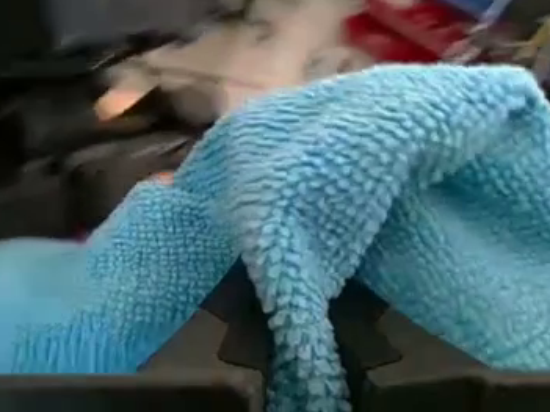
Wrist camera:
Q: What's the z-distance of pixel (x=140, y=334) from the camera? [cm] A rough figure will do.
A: 9 cm
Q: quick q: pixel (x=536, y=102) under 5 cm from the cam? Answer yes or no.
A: no
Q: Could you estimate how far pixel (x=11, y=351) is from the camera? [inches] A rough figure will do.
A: 3 in
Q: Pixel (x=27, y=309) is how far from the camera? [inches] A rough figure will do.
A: 4 in
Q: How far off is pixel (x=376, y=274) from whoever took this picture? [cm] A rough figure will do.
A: 9 cm
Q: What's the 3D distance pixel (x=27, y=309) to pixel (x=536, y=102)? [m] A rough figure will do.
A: 0.10 m
